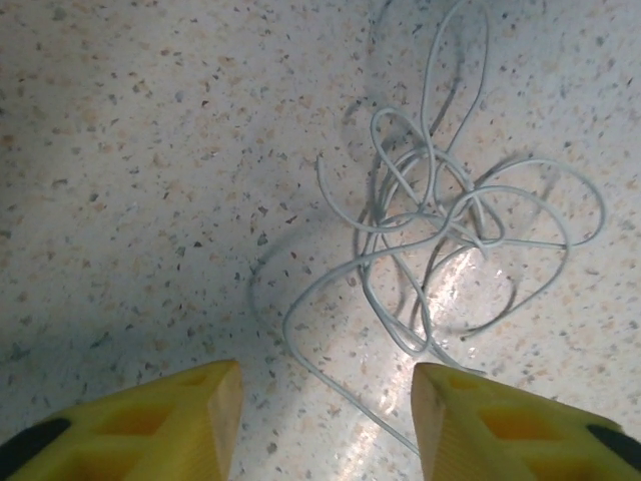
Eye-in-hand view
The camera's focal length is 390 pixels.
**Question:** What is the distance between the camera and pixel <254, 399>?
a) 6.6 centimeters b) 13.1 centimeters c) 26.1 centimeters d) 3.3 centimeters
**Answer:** b) 13.1 centimeters

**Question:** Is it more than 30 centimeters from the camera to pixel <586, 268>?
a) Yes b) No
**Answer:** b) No

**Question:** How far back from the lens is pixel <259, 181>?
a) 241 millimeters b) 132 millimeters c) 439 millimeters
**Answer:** b) 132 millimeters

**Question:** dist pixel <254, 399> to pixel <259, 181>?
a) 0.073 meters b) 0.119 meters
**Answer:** a) 0.073 meters

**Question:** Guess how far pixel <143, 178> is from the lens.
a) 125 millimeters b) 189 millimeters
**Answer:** a) 125 millimeters

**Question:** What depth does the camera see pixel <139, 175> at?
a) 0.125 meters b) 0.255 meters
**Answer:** a) 0.125 meters

